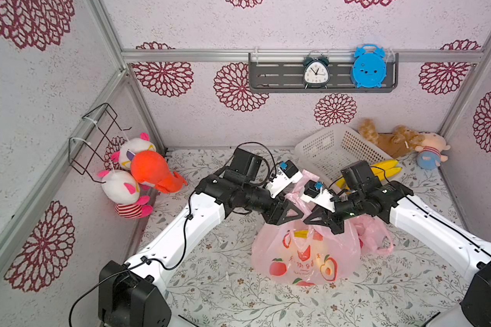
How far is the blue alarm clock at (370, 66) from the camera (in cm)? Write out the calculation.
Actual size: about 10.7 cm
Endpoints: (353, 66), (386, 66)
Size in pixels = 386 - 353 = 33 px
Focal length: about 290 px
Distance = focal length * actual size / size in pixels = 290 * 10.7 / 33 = 94.0 cm
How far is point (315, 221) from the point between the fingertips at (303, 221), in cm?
3.2
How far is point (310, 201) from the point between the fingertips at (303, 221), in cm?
10.2
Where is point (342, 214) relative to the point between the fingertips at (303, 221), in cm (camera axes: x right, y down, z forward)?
8.7, -2.9, -7.8
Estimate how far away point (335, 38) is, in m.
0.924
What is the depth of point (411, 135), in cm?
115.2
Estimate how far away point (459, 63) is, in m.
0.991
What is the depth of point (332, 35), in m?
0.919
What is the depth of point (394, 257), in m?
0.932
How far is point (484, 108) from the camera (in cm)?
98.2
